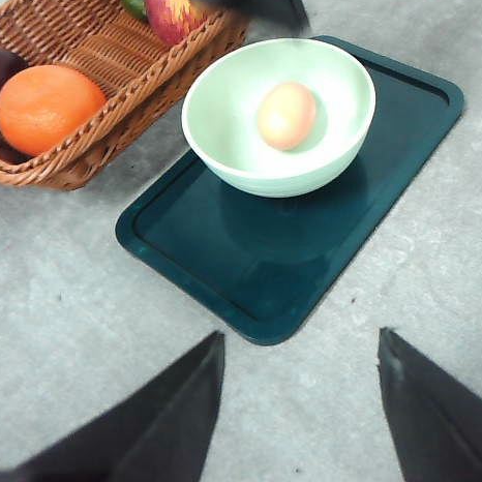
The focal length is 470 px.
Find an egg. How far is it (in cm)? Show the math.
Pixel: (287, 112)
Endpoints: (263, 139), (311, 91)
Size in the image = √((311 - 263)² + (139 - 91)²) = 68 px
True size ≈ 5.3 cm
Depth = focal length × true size / size in the image = 470 × 5.3 / 68 = 36.6 cm
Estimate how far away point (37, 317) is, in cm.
32.5
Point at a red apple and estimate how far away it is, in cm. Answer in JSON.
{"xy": [174, 17], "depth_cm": 39.3}
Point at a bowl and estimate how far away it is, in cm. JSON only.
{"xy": [224, 96], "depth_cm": 36.0}
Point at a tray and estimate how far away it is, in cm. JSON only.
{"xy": [260, 259], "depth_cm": 32.7}
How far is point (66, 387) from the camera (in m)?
0.297
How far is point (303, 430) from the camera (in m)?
0.272
